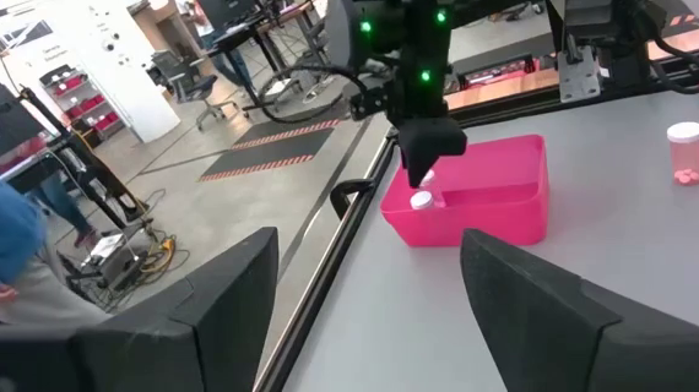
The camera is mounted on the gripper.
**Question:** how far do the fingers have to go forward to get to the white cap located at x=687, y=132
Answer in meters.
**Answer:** 0.269 meters in the pointing direction.

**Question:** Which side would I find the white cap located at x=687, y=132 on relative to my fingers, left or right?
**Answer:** My answer: right.

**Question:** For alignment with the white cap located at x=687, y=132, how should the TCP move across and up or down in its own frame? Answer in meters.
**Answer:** Shift 0.324 meters to the right and 0.034 meters down.

